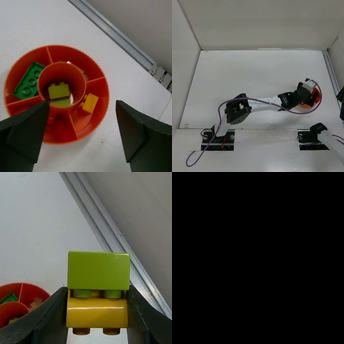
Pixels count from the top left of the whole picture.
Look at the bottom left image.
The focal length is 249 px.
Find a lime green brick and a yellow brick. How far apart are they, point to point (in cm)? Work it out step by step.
Lime green brick: at (98, 271), depth ~ 13.1 cm
Yellow brick: at (96, 311), depth ~ 12.8 cm
Difference across the image ~ 2.0 cm
Depth difference = 13.1 - 12.8 = 0.3 cm
Distance = sqrt(difference across the image**2 + depth difference**2) = sqrt(2.0**2 + 0.3**2) = 2.0 cm
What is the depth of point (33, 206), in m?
0.635
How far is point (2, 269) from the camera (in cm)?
53.9
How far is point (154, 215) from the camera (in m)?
0.518
